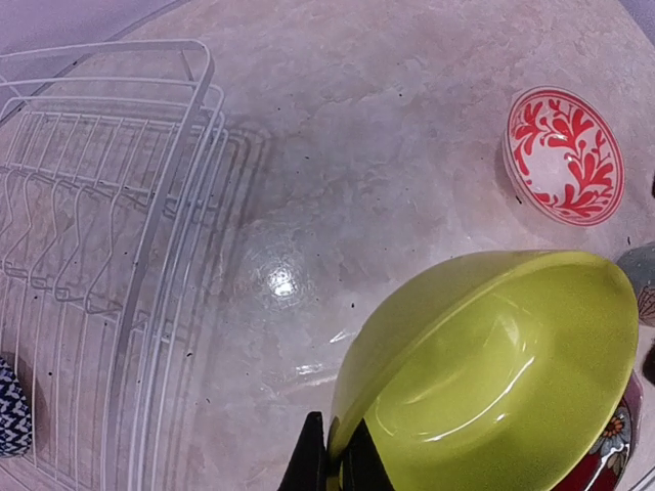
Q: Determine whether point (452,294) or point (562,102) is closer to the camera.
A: point (452,294)
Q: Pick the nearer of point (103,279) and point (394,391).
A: point (394,391)
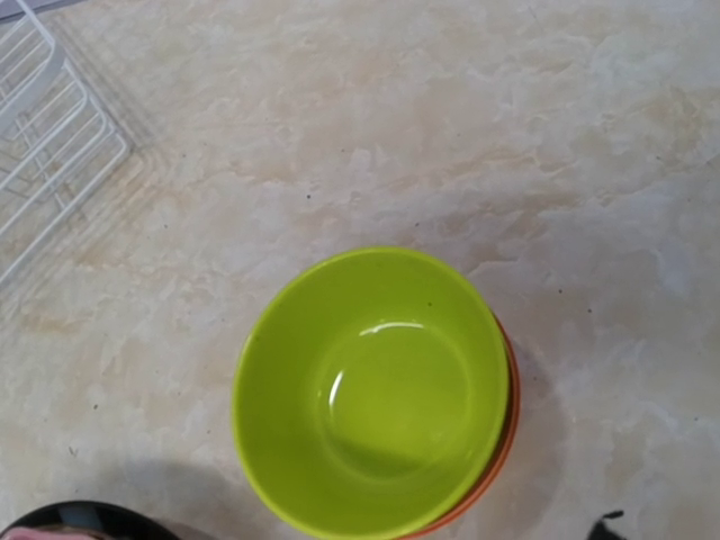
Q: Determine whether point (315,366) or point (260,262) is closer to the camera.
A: point (315,366)
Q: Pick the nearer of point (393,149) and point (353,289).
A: point (353,289)
